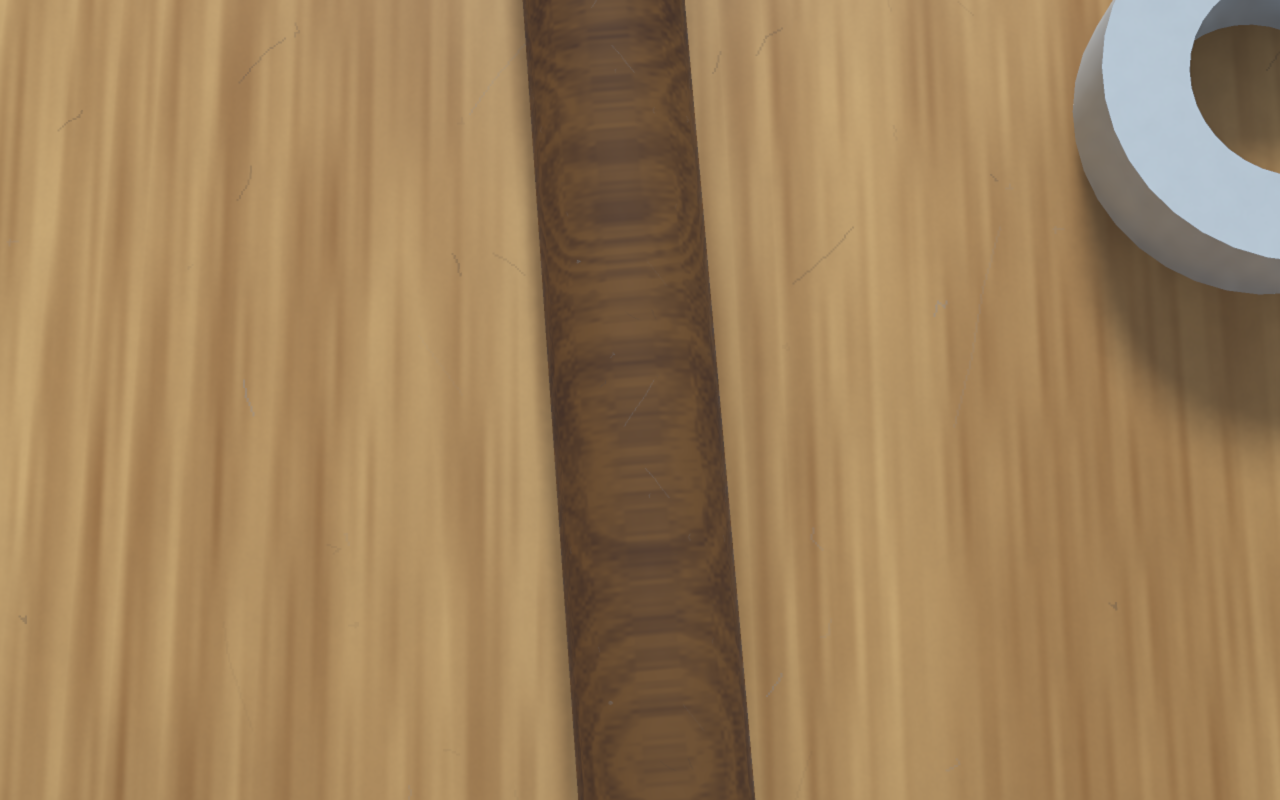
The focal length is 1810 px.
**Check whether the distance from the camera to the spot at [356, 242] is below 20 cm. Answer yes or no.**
No

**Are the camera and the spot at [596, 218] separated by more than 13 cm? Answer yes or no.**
Yes

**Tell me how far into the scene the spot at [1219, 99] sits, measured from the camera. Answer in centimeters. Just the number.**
29.0

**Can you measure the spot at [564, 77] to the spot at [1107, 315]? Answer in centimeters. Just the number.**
9.3

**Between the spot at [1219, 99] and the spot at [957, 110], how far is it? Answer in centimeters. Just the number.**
4.2

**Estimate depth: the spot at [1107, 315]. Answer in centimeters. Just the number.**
28.3

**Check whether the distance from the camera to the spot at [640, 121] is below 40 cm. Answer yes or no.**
Yes

